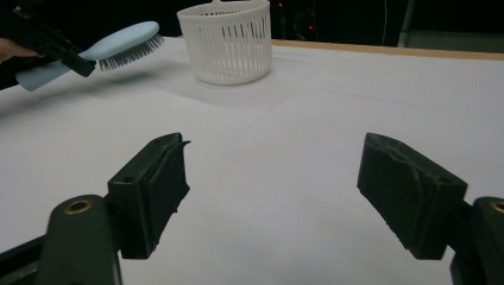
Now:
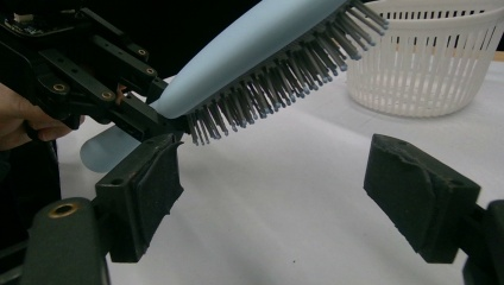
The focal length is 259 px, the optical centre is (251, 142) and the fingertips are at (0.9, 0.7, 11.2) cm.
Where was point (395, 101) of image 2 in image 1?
[226, 76]
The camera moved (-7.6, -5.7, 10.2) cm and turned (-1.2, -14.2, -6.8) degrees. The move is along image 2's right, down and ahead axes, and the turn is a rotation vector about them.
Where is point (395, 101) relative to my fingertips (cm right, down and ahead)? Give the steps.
Match in image 1: (226, 76)
Lens distortion: small
Without the rotation = (226, 76) rotated by (1.2, 14.2, 6.8) degrees = (299, 71)
Parallax in x = 299 - 395 = -96 px
Pixels from centre = 299 - 251 = 48 px
Depth = (focal length * move right - pixels from centre * move ahead) / parallax = (259 * (-7.6) - 48 * 10.2) / (-96) = (-1968.4 - 489.6) / (-96) = -2458 / (-96) = 25.6 cm
Right of the camera = (x - centre x) * depth / focal length = (395 - 251) * 25.6 / 259 = 14.2 cm
Down from the camera = (y - centre y) * depth / focal length = (101 - 142) * 25.6 / 259 = -4.1 cm
Offset = (right, down, depth) - fingertips = (14.2, -4.1, 25.6) - (0.9, 0.7, 11.2) = (13.3, -4.8, 14.4) cm
Would the fingertips close on that exact spot? no
